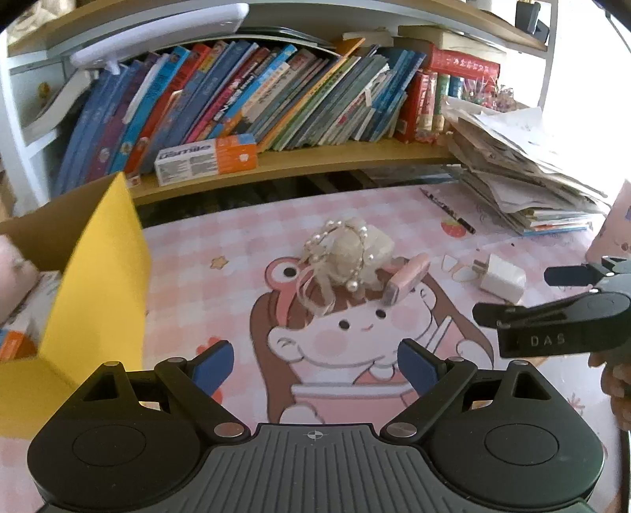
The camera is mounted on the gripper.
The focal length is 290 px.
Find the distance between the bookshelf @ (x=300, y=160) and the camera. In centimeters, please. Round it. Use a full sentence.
The bookshelf @ (x=300, y=160) sits 42 centimeters from the camera.

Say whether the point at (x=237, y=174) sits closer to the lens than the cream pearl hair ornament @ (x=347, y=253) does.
No

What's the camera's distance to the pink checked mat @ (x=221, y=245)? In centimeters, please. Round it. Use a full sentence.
In camera coordinates, the pink checked mat @ (x=221, y=245) has a depth of 33 centimeters.

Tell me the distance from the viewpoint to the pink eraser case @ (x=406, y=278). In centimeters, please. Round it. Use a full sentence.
The distance between the lens and the pink eraser case @ (x=406, y=278) is 27 centimeters.

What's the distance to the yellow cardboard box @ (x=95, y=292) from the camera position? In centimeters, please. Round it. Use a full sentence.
The yellow cardboard box @ (x=95, y=292) appears at a camera distance of 16 centimeters.

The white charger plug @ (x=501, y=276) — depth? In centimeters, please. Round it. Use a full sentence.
The white charger plug @ (x=501, y=276) appears at a camera distance of 27 centimeters.

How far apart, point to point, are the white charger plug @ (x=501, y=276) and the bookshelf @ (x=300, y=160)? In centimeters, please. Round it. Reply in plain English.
Straight-line distance, the white charger plug @ (x=501, y=276) to the bookshelf @ (x=300, y=160): 32 centimeters.

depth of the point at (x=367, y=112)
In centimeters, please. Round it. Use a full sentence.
The image puts the point at (x=367, y=112) at a depth of 44 centimeters.

